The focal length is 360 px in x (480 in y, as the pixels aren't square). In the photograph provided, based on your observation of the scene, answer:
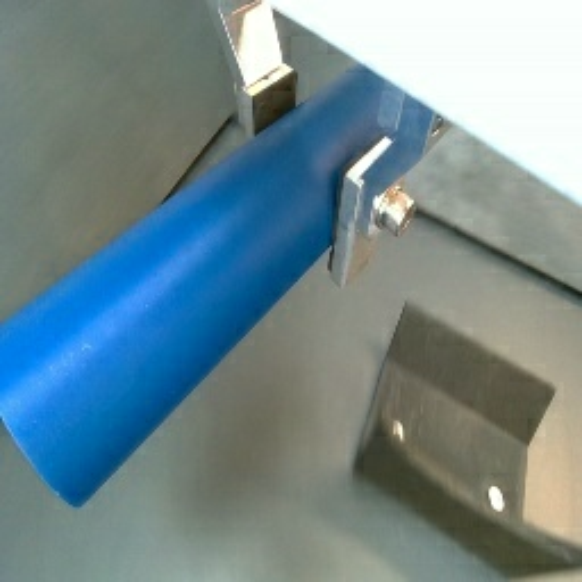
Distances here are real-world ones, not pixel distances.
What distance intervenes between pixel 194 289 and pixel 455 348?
24.4 cm

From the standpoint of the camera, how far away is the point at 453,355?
0.285 meters

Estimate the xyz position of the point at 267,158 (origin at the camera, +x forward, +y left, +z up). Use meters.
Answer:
(0.128, 0.006, 0.036)

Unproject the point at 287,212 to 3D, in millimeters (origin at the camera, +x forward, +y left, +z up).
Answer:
(124, -1, 21)

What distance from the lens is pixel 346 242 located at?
133 millimetres

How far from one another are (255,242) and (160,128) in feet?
0.972

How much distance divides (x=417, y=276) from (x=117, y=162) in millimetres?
300

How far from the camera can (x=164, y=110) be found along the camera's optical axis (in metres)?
0.367

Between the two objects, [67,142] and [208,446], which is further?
[67,142]

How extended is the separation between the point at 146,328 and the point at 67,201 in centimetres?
25.8

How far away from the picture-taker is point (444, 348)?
0.940ft

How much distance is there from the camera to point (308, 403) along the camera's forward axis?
0.946 ft

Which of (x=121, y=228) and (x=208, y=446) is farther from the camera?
(x=121, y=228)

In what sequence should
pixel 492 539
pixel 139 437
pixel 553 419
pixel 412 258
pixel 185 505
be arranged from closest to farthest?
pixel 139 437 < pixel 492 539 < pixel 185 505 < pixel 553 419 < pixel 412 258

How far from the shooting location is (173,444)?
267 millimetres

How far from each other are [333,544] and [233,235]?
0.660 feet

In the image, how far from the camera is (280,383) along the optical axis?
0.967 feet

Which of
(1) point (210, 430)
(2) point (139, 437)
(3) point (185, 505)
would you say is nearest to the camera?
(2) point (139, 437)

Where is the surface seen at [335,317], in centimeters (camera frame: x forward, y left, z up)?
(32.6, -4.7, -1.6)

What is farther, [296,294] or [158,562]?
[296,294]

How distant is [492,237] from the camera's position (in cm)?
36.4

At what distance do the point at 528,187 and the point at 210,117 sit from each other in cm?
34.2

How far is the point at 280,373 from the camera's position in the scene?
29.8 cm
